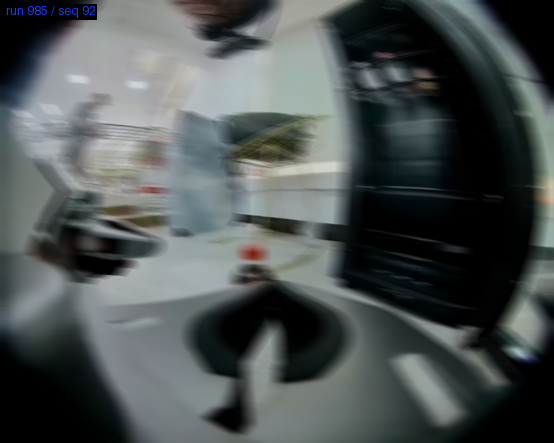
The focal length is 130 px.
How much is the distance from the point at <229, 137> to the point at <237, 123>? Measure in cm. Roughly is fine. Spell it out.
eight centimetres

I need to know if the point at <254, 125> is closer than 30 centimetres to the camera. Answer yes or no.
no

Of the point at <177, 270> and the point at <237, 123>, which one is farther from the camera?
the point at <237, 123>

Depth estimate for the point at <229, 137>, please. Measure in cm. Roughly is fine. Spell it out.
fifty-one centimetres

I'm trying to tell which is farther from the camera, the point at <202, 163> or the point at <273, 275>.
the point at <202, 163>

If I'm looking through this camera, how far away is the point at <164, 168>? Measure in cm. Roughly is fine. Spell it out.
eighty-five centimetres

